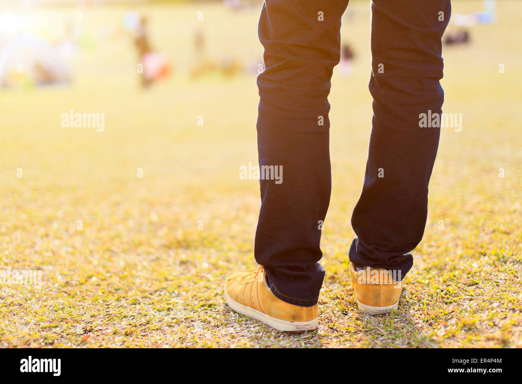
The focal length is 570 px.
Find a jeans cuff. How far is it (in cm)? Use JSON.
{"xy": [290, 299], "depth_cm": 115.3}
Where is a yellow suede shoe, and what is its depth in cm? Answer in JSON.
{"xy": [266, 303], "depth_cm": 119.1}
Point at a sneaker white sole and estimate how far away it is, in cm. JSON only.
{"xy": [270, 319], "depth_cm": 119.3}
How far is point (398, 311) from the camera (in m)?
1.228
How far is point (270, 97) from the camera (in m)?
1.092
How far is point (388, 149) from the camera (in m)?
1.142
